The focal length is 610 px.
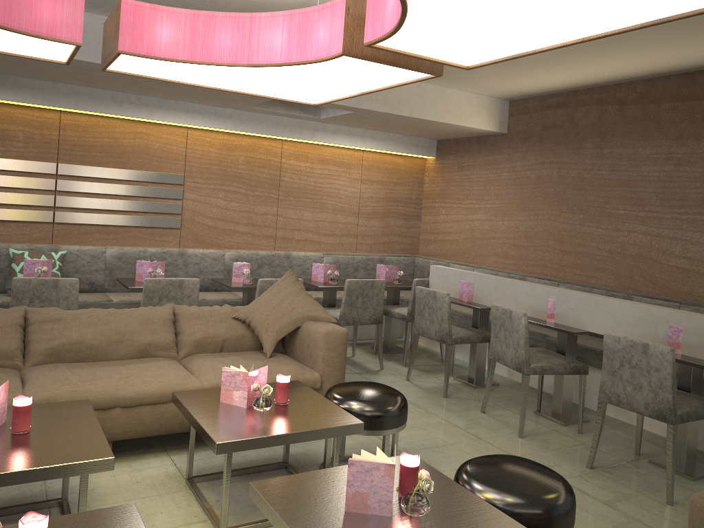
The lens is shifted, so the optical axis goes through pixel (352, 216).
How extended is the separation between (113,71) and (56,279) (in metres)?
1.60

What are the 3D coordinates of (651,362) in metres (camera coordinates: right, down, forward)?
(1.51, 0.74, 3.06)

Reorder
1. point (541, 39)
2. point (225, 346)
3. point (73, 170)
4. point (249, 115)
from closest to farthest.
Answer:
point (541, 39), point (225, 346), point (73, 170), point (249, 115)

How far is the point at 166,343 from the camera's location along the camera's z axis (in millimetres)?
3491

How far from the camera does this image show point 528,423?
13.1ft

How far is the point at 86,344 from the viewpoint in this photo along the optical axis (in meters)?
3.25

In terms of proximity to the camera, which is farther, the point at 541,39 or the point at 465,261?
the point at 465,261

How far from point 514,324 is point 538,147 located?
2328 mm

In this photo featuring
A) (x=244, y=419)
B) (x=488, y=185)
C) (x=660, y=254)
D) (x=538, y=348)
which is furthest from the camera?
(x=488, y=185)

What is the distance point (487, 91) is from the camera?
5602 mm

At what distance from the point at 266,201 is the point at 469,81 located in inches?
90.5

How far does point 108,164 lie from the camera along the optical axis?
534 centimetres

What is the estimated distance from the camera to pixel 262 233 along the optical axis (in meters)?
6.10

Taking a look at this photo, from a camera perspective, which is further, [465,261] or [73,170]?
[465,261]

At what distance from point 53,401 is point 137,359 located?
0.66 metres

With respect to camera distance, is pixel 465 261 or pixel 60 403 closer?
pixel 60 403

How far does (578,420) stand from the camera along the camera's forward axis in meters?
3.89

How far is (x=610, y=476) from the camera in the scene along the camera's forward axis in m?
3.24

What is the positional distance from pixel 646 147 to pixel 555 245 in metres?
1.15

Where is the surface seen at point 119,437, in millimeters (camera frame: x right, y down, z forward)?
(-1123, 1072, 2942)

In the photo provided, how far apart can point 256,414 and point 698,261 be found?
132 inches

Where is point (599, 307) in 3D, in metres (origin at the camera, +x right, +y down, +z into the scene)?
(1.56, 0.58, 3.84)

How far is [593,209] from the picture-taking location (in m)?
5.07
